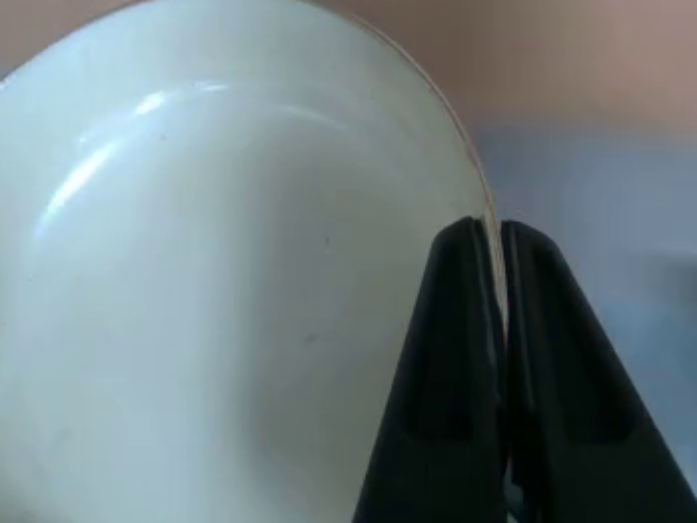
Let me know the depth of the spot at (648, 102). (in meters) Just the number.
0.187

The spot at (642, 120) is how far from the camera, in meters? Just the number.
0.187

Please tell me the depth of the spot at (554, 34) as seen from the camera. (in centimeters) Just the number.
20.1

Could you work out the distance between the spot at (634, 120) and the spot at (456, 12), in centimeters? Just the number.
6.9

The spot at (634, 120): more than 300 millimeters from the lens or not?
No

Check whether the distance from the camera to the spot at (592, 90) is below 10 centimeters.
No

